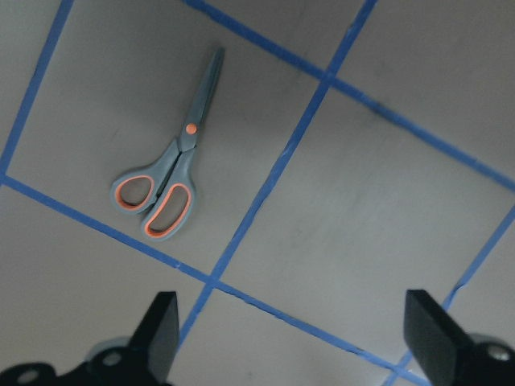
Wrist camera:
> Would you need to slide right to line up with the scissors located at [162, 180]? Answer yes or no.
No.
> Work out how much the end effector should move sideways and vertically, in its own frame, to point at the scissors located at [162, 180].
Left 10.5 centimetres, up 5.0 centimetres.
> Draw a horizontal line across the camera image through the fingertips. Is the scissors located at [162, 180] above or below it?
Above.
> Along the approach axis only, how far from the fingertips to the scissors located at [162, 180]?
Roughly 19.7 centimetres.
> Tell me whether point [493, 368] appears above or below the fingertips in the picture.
Below.
